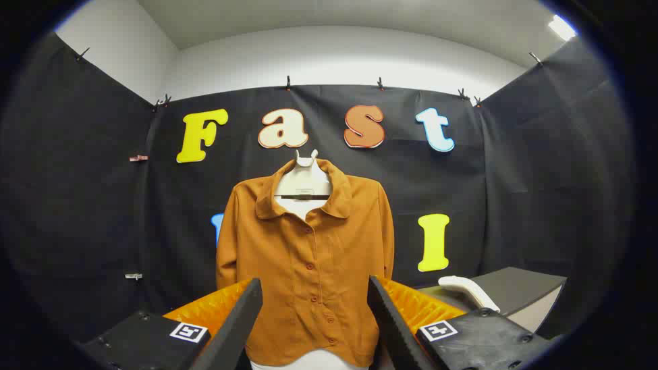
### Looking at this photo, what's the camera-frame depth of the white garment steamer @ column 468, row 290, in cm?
Approx. 42.1 centimetres

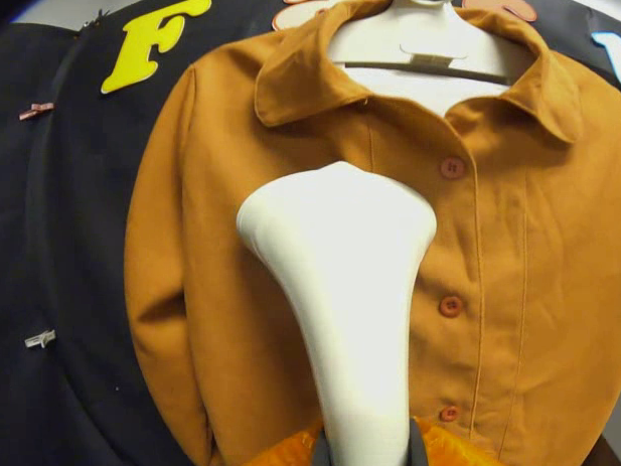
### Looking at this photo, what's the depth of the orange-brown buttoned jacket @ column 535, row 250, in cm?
Approx. 18.2 centimetres

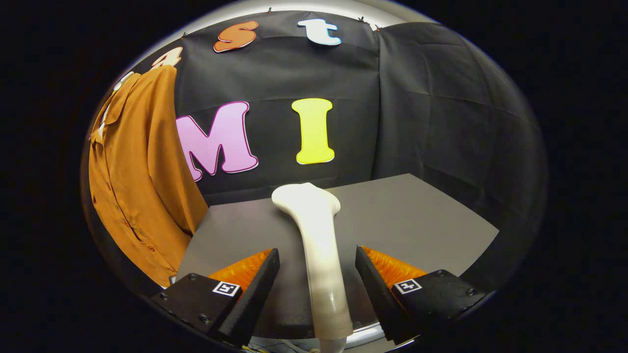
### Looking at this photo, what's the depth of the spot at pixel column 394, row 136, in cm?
Approx. 71.5 centimetres

